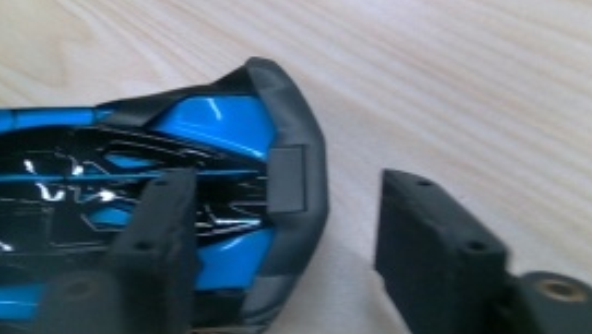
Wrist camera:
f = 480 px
From where this photo was taken, how far away is the spot at pixel (302, 108)? Reply in plain English.
The spot at pixel (302, 108) sits about 12.3 cm away.
Checking: how far is the car at (36, 212) from my camera right now? Reply in plain English.
11.6 cm or so.
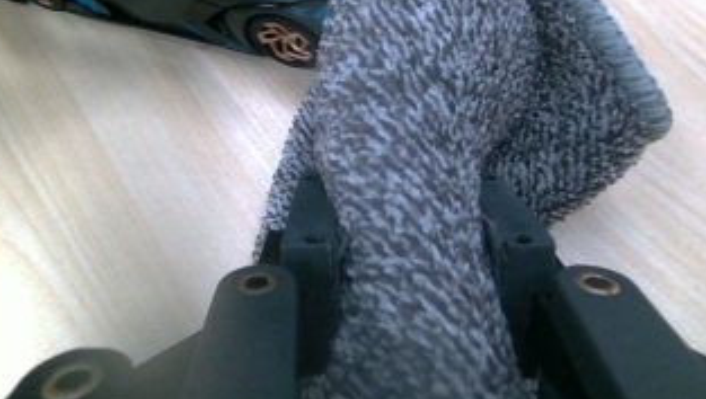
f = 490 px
From where this photo was taken, how far away is the grey knitted cloth at (440, 131)? Reply in plain English.
The grey knitted cloth at (440, 131) sits about 7.8 cm away.
Checking: how far is the spot at pixel (301, 75) from my camera right now? Reply in plain English.
14.7 cm or so.
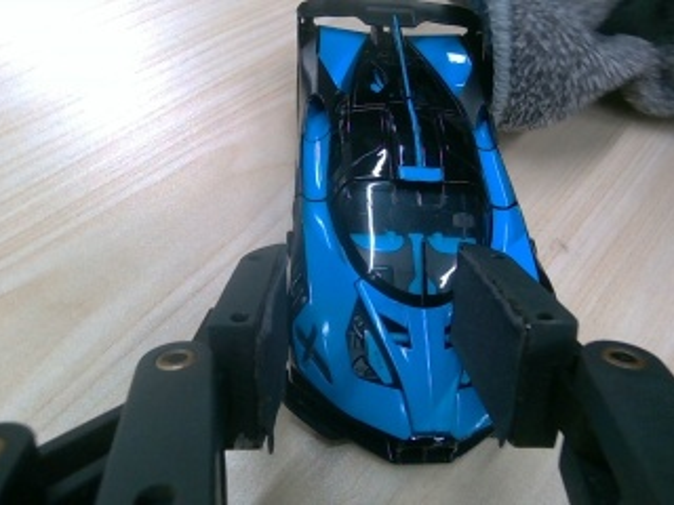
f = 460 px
From where this photo was taken, how far away is the toy car at (399, 261)? Reply in plain English.
The toy car at (399, 261) sits about 10.0 cm away.
Checking: how far is the spot at pixel (36, 413) from my camera right now? Reply in plain English.
11.1 cm or so.
